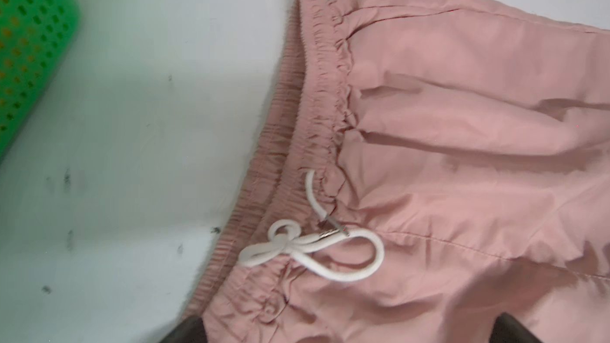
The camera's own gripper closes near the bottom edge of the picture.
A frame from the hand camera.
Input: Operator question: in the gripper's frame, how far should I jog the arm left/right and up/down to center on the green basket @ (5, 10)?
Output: left by 17.5 cm; up by 8.5 cm
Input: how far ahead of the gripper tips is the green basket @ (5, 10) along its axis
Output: ~10.9 cm
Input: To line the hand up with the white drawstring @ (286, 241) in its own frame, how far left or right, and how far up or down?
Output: left by 3.8 cm; down by 4.3 cm
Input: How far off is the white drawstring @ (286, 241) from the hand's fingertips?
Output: ~10.6 cm
